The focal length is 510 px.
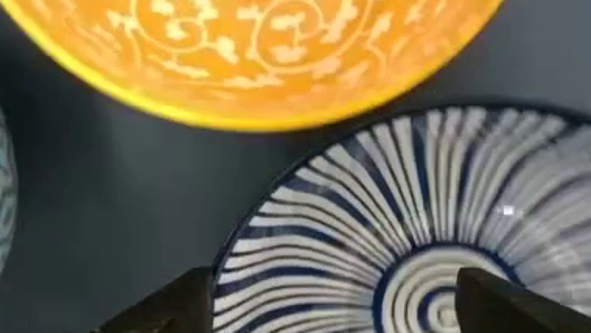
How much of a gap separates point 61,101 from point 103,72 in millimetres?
62

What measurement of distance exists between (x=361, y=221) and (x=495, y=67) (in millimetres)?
67

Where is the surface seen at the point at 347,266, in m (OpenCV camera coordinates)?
(0.016, 0.031, 0.153)

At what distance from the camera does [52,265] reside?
0.15 metres

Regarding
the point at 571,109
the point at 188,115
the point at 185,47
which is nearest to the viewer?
the point at 188,115

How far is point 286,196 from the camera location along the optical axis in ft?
0.48

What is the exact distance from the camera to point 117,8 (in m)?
0.13

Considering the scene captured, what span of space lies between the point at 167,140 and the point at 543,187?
0.381ft

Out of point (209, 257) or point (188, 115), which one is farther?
point (209, 257)

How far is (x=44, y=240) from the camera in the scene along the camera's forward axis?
0.15 m

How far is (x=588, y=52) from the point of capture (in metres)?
0.17

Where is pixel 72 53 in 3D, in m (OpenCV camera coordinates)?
(-0.044, -0.022, 0.099)

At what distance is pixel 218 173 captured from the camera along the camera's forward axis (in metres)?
0.16

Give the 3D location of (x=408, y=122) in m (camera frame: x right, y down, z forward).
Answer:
(0.032, -0.013, 0.146)

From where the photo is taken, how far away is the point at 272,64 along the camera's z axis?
14.1 cm

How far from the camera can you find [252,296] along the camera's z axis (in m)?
0.15

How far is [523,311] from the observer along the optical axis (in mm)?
80

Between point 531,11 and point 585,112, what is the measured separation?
37 mm

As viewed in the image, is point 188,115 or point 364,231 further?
point 364,231

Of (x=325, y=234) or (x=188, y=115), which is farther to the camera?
(x=325, y=234)

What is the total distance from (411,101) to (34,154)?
11.8 cm

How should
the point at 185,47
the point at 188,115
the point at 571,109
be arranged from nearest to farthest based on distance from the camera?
1. the point at 188,115
2. the point at 185,47
3. the point at 571,109

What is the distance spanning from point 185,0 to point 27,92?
0.06 metres
